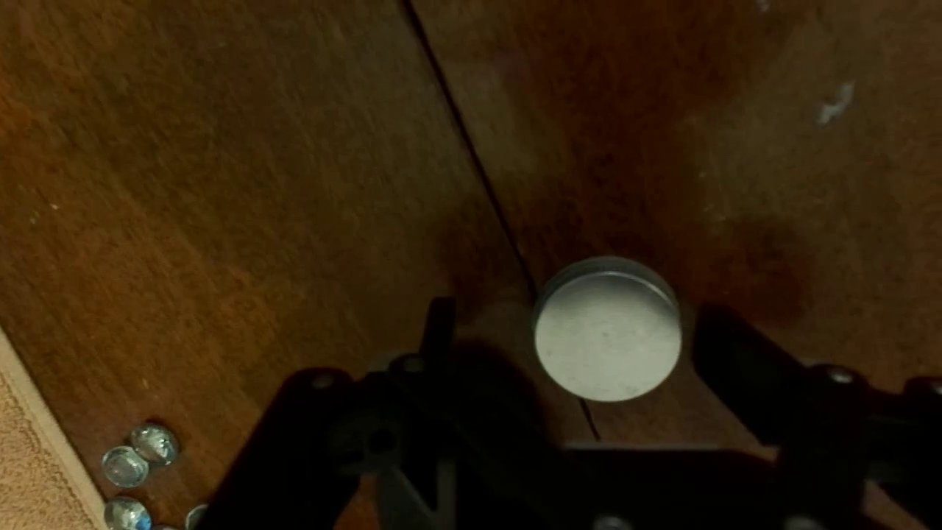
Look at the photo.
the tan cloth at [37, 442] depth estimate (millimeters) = 222
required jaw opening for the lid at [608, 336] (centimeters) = 4.1
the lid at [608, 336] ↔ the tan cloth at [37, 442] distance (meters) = 0.233
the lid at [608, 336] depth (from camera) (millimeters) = 155
